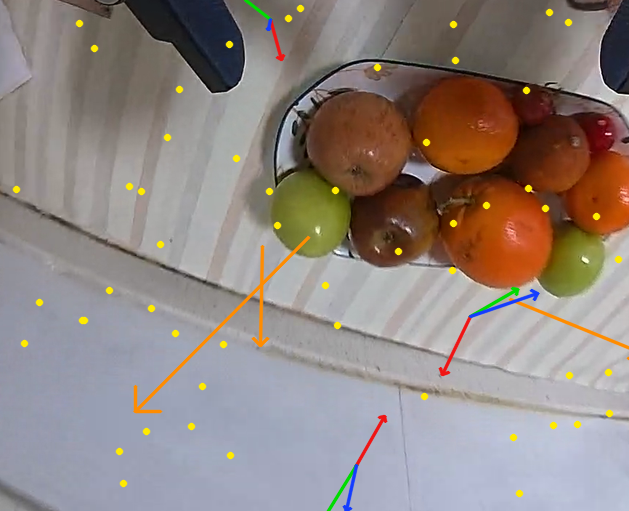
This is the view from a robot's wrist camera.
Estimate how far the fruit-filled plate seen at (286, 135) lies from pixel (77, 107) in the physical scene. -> 187mm
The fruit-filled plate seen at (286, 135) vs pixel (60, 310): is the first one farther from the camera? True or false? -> false
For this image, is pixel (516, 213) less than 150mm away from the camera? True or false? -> false
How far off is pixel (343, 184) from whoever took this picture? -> 264mm
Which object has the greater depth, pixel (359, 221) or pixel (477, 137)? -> pixel (359, 221)
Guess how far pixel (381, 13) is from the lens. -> 257mm
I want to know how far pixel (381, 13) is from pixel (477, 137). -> 104mm
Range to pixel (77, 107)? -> 321mm
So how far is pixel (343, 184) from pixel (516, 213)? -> 113mm
